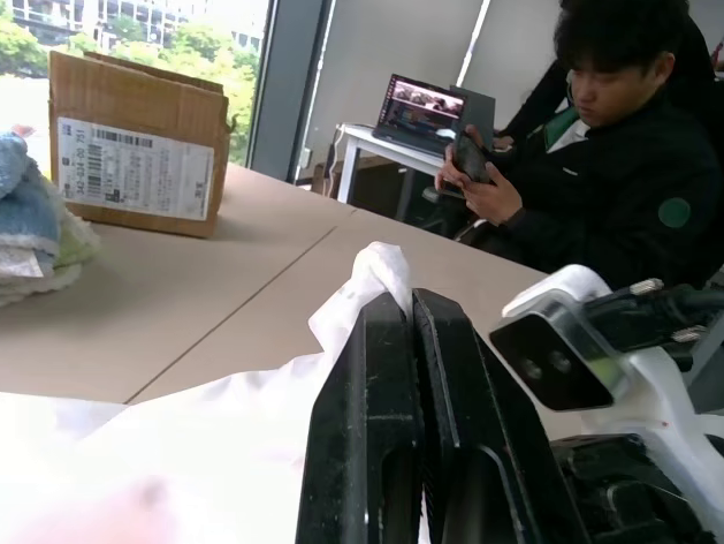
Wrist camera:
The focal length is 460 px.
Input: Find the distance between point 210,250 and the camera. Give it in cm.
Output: 41.8 centimeters
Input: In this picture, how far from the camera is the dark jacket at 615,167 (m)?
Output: 0.842 meters
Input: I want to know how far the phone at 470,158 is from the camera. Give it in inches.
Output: 31.2 inches
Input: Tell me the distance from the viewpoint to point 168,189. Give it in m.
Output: 0.403 meters
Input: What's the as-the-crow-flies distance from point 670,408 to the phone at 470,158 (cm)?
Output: 71.1 centimeters
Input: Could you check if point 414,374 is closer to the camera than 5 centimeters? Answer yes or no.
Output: no
